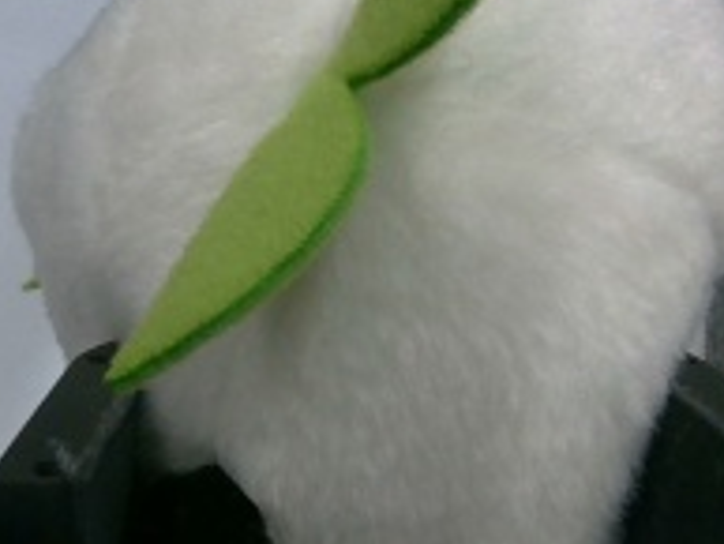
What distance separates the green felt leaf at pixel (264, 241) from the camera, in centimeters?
7 centimeters
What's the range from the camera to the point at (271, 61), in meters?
0.08 meters
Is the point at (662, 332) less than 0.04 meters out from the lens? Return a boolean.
false
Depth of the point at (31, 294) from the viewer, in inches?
13 inches
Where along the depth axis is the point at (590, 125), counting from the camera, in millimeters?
81 millimeters
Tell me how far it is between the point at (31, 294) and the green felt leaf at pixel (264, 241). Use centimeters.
29 centimeters
